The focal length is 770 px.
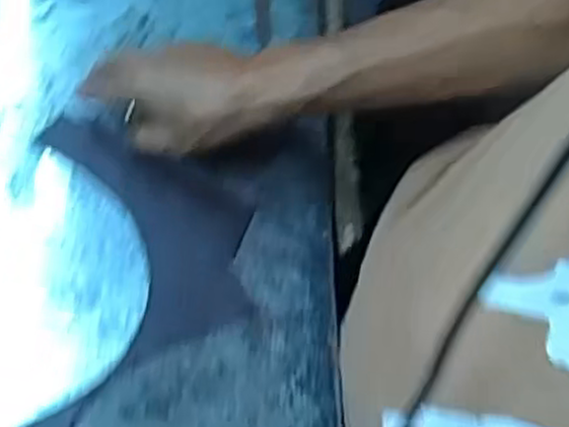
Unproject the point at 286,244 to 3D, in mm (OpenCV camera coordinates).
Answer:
(0, 21, 542)

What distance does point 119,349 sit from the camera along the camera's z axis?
0.51 m

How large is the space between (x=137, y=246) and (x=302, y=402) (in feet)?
0.51

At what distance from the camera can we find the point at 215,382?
502 mm

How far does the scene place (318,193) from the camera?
0.56m

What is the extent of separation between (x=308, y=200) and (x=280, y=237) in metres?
0.04

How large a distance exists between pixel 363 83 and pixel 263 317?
0.17m

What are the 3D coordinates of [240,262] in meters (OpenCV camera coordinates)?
(-0.031, 0.033, 0.533)

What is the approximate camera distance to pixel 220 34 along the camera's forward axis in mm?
607

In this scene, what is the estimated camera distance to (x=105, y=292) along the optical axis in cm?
52.1

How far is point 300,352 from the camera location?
512mm

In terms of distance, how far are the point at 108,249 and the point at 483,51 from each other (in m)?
0.28

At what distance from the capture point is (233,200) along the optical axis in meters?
0.56

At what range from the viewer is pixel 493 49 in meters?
0.44

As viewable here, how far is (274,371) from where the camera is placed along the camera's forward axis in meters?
0.51

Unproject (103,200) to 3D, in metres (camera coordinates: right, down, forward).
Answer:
(-0.132, -0.009, 0.550)

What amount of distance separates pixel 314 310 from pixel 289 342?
0.03 m
